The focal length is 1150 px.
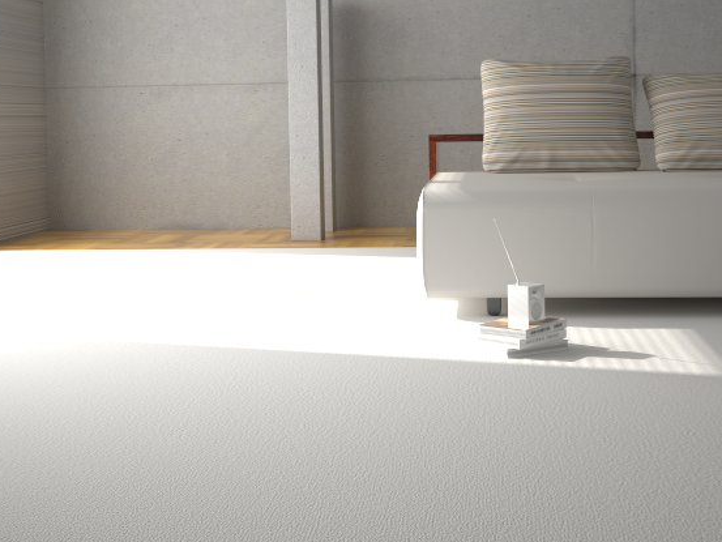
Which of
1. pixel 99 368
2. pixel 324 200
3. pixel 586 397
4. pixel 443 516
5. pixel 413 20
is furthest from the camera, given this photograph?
pixel 413 20

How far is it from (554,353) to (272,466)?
58.7 inches

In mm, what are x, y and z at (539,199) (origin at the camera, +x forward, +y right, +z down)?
(4550, 707, -285)

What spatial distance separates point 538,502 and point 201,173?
6.59m

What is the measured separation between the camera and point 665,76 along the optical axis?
19.5ft

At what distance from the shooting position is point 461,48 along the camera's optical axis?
840cm

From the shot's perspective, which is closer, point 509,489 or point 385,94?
point 509,489

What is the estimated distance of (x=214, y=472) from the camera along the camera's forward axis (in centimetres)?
272

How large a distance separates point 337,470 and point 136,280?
3484 millimetres

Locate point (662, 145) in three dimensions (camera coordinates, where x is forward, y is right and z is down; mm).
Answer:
(5653, 1491, -619)

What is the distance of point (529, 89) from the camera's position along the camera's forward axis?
5.89 m

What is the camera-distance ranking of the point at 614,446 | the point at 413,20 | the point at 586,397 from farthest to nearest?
the point at 413,20, the point at 586,397, the point at 614,446

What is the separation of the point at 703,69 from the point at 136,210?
14.3 ft

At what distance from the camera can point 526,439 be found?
293 centimetres

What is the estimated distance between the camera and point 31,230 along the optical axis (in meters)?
8.59

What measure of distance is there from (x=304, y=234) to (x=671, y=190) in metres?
3.61

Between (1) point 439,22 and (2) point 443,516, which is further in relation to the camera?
(1) point 439,22

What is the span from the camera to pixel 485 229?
457cm

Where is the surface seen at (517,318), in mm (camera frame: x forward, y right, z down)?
(3977, 536, 158)

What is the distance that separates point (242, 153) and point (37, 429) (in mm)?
5703

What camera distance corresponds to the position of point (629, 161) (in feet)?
18.8

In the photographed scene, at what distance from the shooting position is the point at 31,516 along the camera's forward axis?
245 centimetres
